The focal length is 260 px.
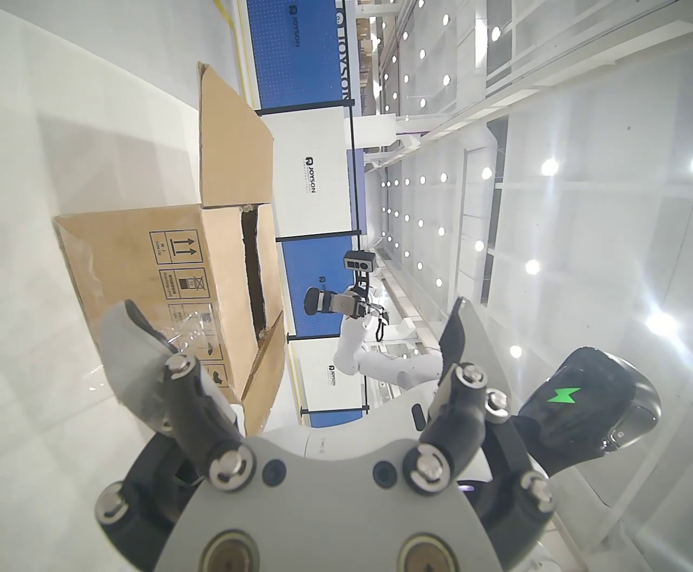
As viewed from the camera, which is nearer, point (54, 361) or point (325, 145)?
point (54, 361)

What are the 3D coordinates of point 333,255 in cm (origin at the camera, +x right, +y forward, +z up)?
(2.4, 323.1, 42.9)

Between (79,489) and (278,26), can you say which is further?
(278,26)

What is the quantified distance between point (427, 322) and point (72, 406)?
27.931 ft

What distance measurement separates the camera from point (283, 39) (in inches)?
93.44

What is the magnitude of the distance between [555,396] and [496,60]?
6.687 m

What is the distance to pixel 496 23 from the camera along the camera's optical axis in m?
4.303

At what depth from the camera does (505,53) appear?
14.278ft

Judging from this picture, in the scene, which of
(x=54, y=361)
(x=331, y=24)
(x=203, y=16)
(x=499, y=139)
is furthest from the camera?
(x=499, y=139)

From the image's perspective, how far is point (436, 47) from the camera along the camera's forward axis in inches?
237.65

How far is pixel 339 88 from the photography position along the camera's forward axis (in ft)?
8.279

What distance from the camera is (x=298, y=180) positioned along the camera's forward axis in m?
2.860

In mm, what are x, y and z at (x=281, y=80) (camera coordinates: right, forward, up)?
(-495, 2510, 2099)

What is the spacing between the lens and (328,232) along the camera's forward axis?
3092mm

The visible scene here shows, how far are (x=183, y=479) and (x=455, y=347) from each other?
107 millimetres

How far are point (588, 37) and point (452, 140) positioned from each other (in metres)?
3.863

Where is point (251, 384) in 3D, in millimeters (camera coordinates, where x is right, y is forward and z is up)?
(-109, 350, -128)

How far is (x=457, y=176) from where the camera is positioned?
6789mm

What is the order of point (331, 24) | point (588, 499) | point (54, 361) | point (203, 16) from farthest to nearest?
point (588, 499)
point (331, 24)
point (203, 16)
point (54, 361)

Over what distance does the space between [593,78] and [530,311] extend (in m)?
4.200

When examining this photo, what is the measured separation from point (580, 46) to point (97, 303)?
592.6 centimetres

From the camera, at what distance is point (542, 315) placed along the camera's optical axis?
202.01 inches

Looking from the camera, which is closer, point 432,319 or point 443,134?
point 443,134
